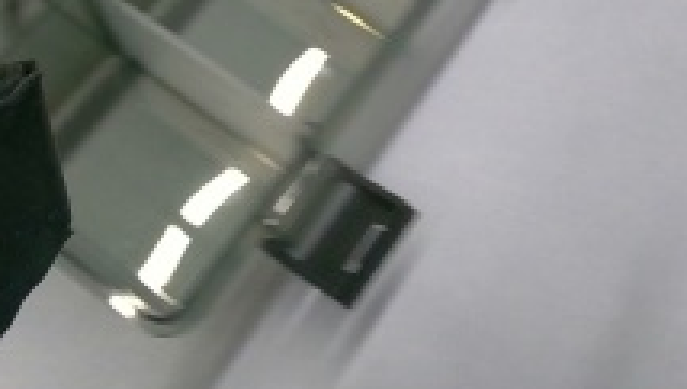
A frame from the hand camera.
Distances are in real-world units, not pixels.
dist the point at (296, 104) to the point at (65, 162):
0.06 m
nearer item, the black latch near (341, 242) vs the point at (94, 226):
The black latch near (341, 242)
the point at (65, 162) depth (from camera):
0.18 m
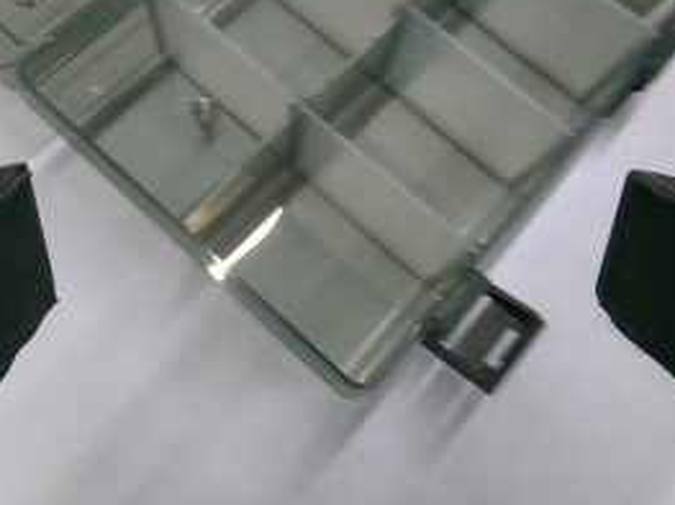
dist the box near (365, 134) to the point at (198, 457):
0.12 m
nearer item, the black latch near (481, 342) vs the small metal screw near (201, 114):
The black latch
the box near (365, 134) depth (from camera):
0.20 m
